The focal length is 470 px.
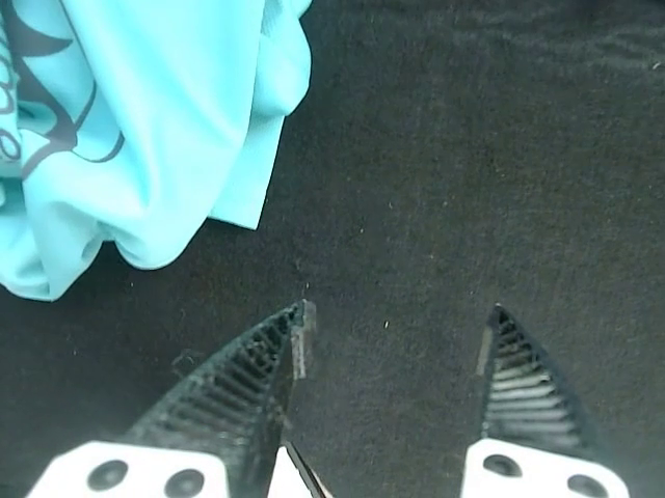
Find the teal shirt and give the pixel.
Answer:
(157,136)

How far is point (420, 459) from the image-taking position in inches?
9.77

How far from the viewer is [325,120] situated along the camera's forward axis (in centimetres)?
19.6

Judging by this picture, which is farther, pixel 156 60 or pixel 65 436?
pixel 65 436

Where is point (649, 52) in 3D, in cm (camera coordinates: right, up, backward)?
(12.5, 8.1, -19.2)

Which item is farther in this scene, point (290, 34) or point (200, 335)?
point (200, 335)

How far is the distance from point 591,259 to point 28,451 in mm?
297

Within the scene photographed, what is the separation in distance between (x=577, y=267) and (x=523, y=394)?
0.144 metres

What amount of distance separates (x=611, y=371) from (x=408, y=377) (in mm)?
101

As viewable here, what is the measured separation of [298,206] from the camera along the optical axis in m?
0.206

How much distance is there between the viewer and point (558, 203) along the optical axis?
209 mm

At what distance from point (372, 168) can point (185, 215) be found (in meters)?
0.081

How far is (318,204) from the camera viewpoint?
20.6cm

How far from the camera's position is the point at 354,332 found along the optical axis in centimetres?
22.6

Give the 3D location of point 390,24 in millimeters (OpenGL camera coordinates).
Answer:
(18, 89, -186)

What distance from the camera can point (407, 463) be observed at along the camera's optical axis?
0.249 metres

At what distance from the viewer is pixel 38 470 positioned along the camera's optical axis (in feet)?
0.805

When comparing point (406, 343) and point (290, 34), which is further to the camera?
point (406, 343)
